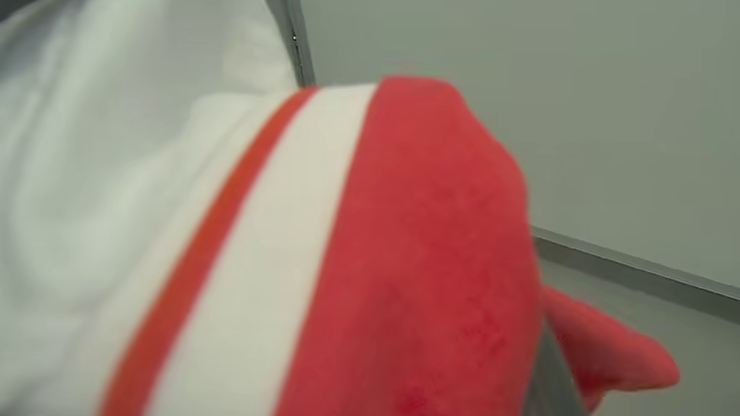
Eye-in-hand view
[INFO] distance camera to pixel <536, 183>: 69.7 cm
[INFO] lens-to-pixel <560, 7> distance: 54.5 cm
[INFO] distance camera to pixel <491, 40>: 62.5 cm
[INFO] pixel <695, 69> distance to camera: 48.8 cm
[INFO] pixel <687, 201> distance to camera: 57.0 cm
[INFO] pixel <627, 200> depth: 62.0 cm
